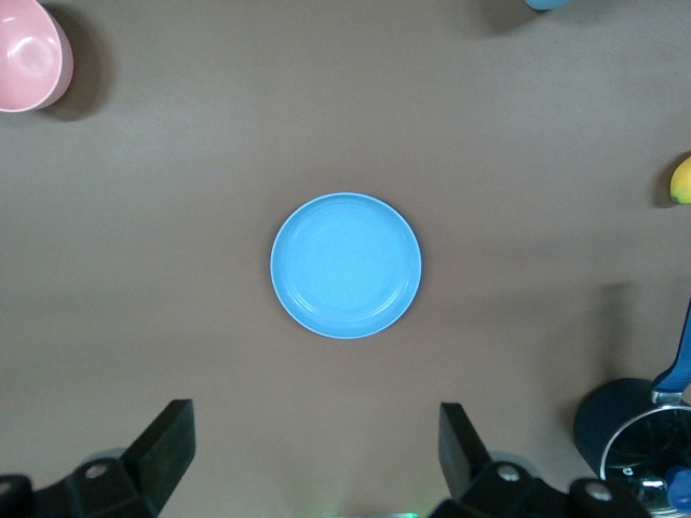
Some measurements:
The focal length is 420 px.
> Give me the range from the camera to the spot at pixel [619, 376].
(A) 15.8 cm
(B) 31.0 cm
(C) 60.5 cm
C
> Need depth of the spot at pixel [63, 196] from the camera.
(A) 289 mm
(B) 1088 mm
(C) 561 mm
C
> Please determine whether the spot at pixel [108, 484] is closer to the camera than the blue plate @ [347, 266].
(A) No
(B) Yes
B
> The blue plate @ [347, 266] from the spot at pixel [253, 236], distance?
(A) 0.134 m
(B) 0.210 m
A
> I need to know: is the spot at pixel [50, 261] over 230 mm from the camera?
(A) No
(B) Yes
B
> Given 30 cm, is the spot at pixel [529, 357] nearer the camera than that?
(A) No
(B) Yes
A
